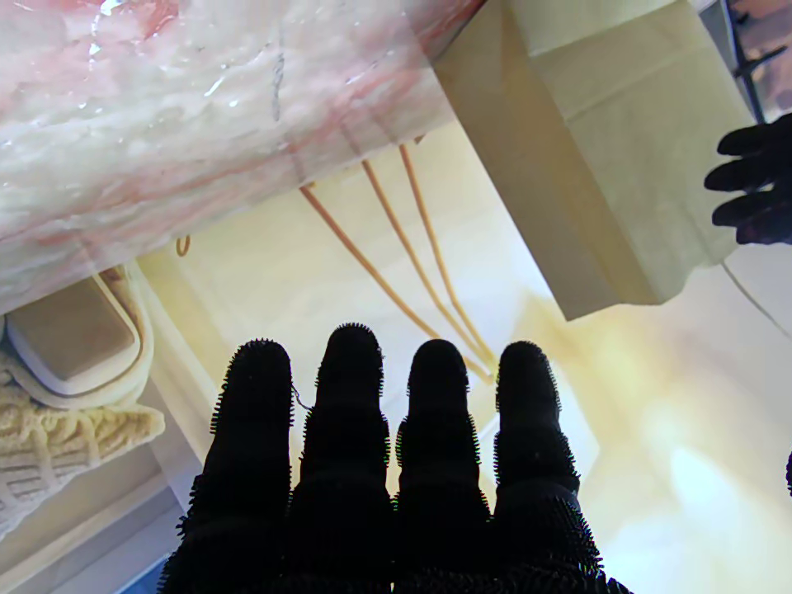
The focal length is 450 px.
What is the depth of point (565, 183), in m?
0.365
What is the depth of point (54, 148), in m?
0.237
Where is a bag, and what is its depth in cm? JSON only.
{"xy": [619, 165], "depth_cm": 35.1}
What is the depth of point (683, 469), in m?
0.832
